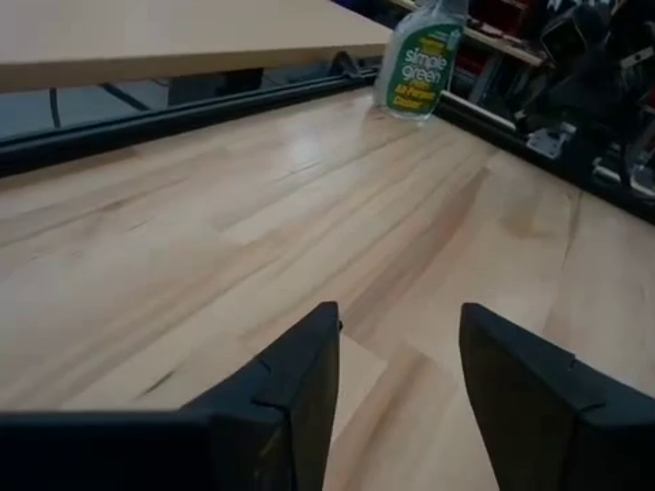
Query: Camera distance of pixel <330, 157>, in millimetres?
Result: 499 millimetres
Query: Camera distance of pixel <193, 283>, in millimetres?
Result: 299 millimetres
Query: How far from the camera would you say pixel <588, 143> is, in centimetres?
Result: 63.3 centimetres
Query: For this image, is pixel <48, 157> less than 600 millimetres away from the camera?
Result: Yep
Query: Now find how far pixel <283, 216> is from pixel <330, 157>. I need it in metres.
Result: 0.142 metres
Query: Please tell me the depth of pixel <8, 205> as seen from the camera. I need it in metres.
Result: 0.313 metres
